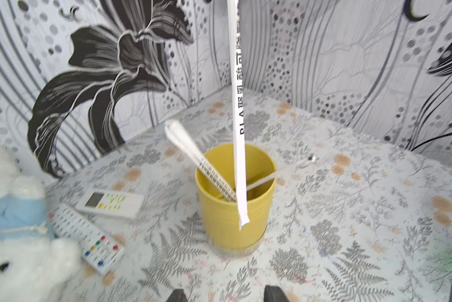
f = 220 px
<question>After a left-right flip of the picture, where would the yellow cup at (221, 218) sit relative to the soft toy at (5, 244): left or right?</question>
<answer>Left</answer>
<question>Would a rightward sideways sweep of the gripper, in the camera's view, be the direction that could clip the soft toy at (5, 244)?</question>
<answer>No</answer>
